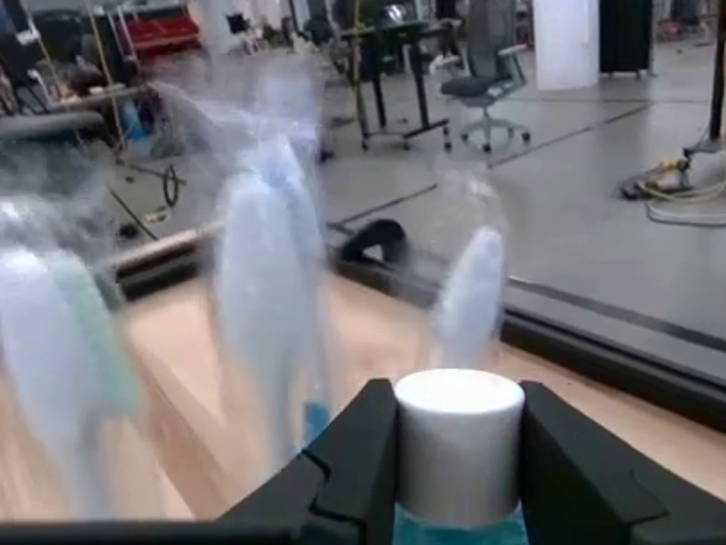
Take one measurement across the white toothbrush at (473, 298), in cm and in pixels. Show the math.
Actual size ≈ 1.5 cm
Edge pixels: (439, 293), (501, 302)
Size in pixels = sqrt((501 - 439)^2 + (302 - 293)^2) = 63 px
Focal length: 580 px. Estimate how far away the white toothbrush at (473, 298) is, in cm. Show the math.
Depth = focal length * actual size / size in pixels = 580 * 1.5 / 63 = 13.8 cm
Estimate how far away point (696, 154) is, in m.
3.448
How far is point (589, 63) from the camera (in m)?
5.693
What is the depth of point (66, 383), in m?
0.088
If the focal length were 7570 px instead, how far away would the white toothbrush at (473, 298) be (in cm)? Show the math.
Depth = focal length * actual size / size in pixels = 7570 * 1.5 / 63 = 180.2 cm
